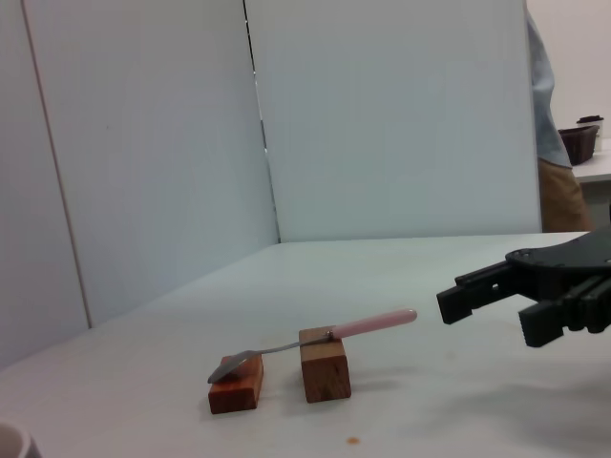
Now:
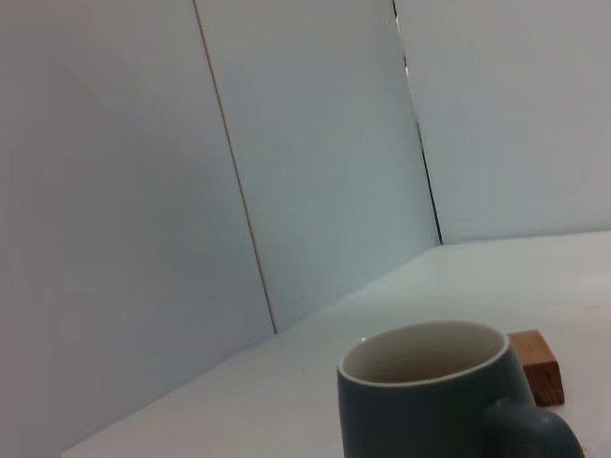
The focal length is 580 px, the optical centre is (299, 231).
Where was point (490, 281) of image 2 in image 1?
[314, 280]
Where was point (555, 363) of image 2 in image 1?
[344, 357]
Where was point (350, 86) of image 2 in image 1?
[191, 76]
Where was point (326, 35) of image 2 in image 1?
[167, 21]
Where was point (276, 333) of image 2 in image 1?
[90, 328]
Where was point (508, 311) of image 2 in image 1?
[323, 309]
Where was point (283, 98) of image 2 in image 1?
[113, 79]
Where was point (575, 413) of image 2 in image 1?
[358, 406]
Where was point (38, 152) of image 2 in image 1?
out of view
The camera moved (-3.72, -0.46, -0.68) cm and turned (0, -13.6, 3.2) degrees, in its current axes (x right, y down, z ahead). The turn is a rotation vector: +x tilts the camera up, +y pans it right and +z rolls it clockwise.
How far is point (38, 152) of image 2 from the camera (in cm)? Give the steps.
Same point in image 1: out of view, so can't triangulate
Depth by eye ≈ 47.3 cm
